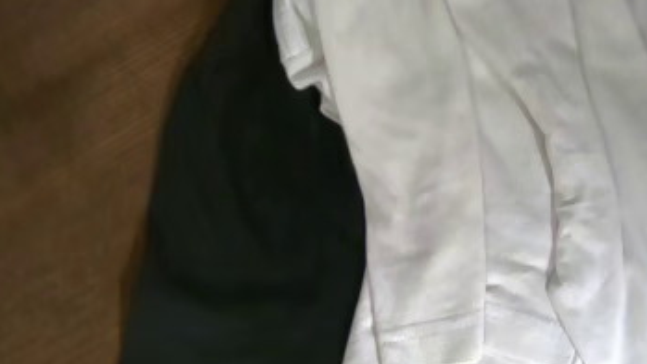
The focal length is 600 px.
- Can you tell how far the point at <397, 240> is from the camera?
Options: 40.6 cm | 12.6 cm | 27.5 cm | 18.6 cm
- 27.5 cm
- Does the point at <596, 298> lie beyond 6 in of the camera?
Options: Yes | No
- Yes
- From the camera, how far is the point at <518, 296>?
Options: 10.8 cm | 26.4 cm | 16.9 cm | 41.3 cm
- 26.4 cm
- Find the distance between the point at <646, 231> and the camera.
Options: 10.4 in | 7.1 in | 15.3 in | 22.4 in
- 10.4 in
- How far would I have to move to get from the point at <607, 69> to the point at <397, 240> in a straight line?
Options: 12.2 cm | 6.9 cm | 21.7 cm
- 12.2 cm
